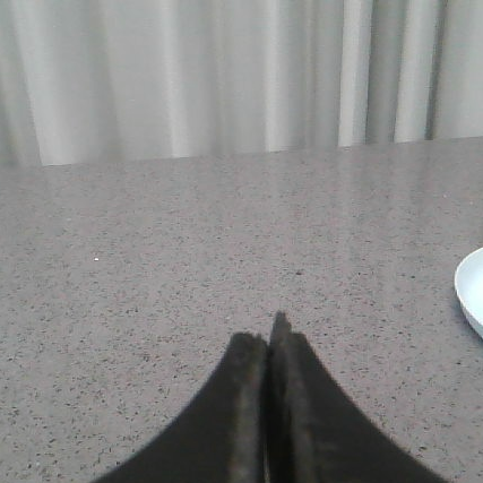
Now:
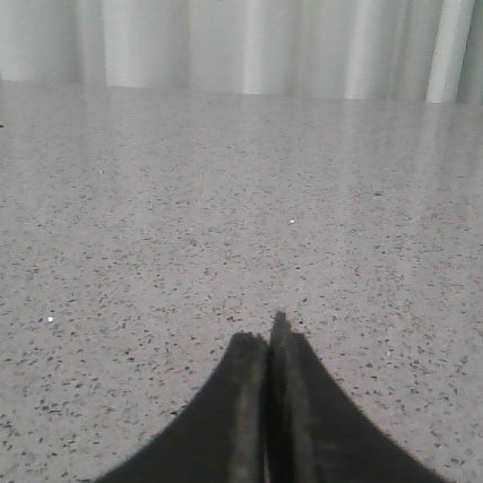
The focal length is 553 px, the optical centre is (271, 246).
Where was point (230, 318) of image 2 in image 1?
hidden
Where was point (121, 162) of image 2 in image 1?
[70, 265]
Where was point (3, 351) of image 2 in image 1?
out of view
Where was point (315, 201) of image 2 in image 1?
[246, 288]
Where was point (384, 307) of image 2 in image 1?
hidden
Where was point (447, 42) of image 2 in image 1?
[351, 91]
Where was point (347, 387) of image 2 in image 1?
out of view
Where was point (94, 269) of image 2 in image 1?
[65, 400]
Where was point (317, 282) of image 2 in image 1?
hidden
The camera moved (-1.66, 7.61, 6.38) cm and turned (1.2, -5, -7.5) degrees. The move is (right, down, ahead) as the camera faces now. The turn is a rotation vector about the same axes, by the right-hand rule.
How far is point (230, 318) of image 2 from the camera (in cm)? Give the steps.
In image 1: hidden, so can't triangulate
Depth ≈ 25.9 cm
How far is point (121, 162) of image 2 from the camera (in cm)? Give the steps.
In image 1: (70, 265)
Lens distortion: small
Corrected for the turn = (70, 265) rotated by (-1.2, 5, 7.5) degrees = (121, 253)
Shift in y = 253 - 162 = 91 px
Pixels from centre = 253 - 246 = 7 px
Depth = (focal length · move down - pixels from centre · move ahead) / shift = (553 · 7.61 - 7 · 6.38) / 91 = (4208.33 - 44.66) / 91 = 4163.67 / 91 = 45.8 cm
